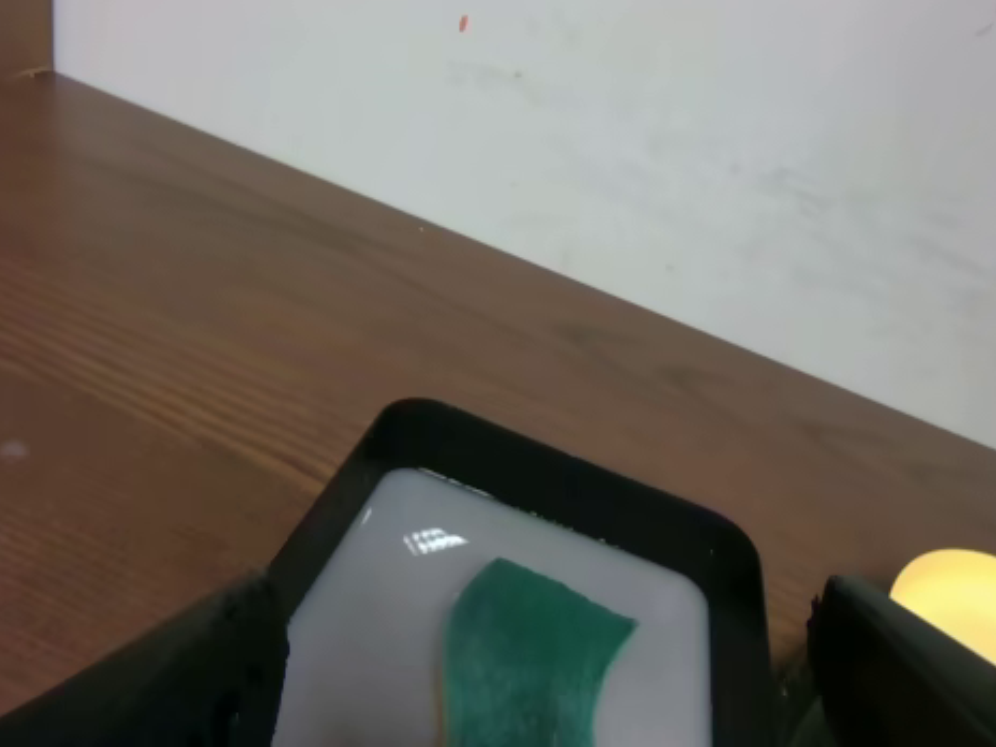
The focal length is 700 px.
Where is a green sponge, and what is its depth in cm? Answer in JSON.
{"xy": [533, 640], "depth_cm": 25.3}
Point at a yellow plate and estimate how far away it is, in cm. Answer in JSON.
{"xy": [986, 599], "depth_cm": 36.5}
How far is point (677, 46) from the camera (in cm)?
50.7
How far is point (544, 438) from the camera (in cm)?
41.4
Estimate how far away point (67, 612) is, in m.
0.239
